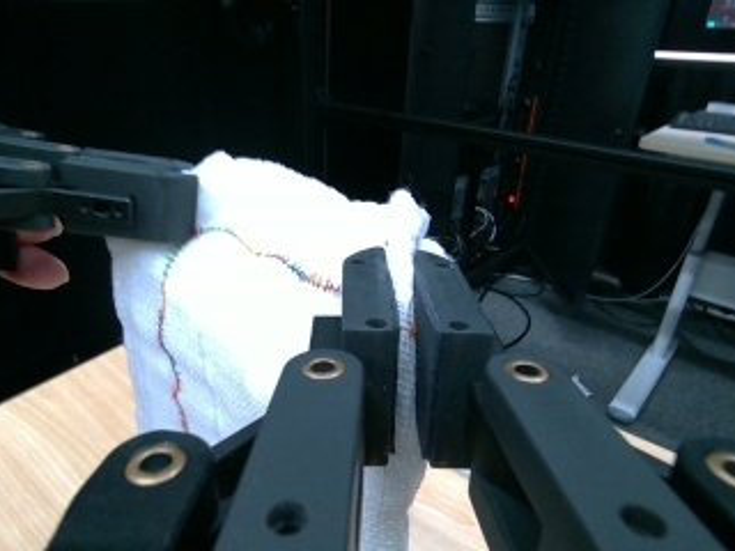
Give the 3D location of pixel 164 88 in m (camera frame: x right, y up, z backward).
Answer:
(-0.487, 0.449, -1.179)

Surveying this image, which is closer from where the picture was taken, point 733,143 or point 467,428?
point 467,428

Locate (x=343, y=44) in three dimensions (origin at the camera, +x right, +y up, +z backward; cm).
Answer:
(-7.0, 67.1, -144.3)

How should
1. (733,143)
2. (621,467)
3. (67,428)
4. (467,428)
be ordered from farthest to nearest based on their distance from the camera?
(733,143) > (67,428) > (467,428) > (621,467)

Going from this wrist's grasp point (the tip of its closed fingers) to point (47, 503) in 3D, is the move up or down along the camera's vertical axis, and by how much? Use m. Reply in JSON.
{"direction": "down", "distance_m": 0.181}

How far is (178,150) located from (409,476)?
1295mm

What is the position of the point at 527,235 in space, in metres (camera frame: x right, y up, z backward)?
(0.656, 0.166, -2.071)

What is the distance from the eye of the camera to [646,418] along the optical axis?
1.378 meters

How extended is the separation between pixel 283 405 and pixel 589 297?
2105 mm

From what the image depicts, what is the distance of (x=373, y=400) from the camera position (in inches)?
3.15

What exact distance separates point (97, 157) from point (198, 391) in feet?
0.288

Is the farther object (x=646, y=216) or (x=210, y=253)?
(x=646, y=216)

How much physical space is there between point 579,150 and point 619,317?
1.050 meters

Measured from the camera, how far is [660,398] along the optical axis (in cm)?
145.6

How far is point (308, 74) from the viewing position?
1412 millimetres

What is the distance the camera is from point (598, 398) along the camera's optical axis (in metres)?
1.451

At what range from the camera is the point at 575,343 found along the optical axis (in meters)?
1.698

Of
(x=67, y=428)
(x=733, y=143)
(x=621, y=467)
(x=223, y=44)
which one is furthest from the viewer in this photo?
(x=223, y=44)

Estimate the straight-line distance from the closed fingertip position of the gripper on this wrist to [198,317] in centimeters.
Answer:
7.1

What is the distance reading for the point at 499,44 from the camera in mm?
1812

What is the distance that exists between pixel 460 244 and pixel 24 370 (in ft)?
4.637

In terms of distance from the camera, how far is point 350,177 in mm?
1628

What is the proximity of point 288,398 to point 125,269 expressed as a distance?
5.15 inches

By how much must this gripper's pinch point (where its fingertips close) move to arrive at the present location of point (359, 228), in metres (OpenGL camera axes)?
(-0.008, 0.020, -0.034)

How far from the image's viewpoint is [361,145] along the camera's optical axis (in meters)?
1.607

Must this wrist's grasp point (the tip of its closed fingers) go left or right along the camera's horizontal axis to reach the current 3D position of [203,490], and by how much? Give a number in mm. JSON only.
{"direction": "left", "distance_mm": 23}

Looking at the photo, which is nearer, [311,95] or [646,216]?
[311,95]
